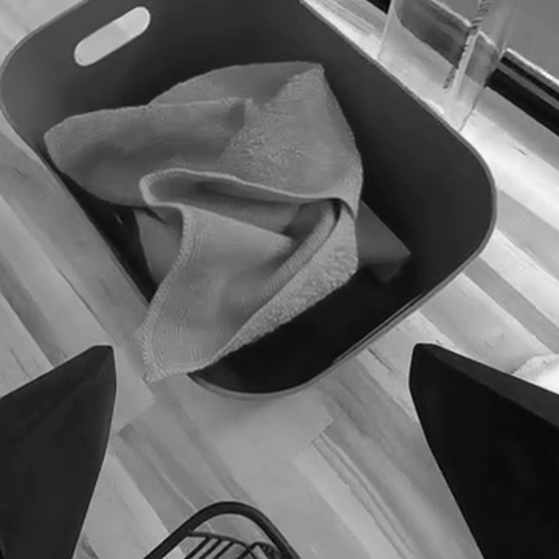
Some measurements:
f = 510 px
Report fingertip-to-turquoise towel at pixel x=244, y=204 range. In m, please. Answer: The gap is 0.159 meters.
